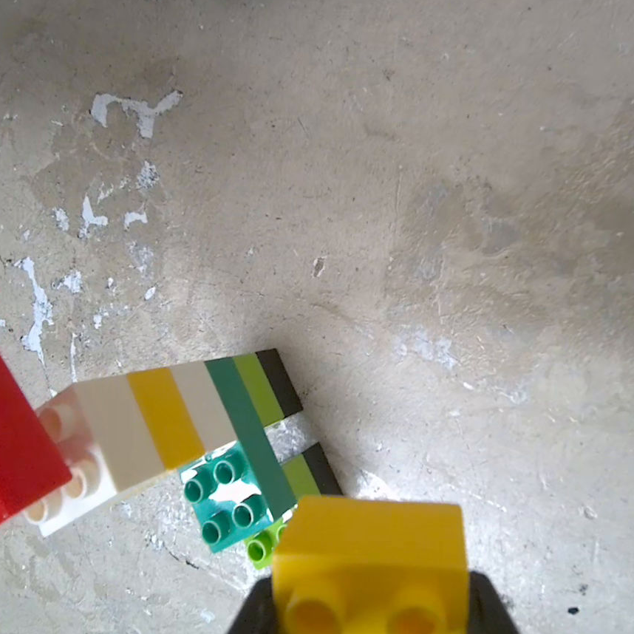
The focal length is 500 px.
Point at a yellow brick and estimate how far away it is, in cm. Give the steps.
Position in the image: (370, 560)
Opposite edges: (279, 622), (465, 626)
Apparent size = sqrt((465 - 279)^2 + (626 - 622)^2) = 186 px
True size: about 2.9 cm
Distance = focal length * true size / apparent size = 500 * 2.9 / 186 = 7.8 cm
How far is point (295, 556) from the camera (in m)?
0.081
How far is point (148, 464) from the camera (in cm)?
14.8
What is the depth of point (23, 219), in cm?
29.9
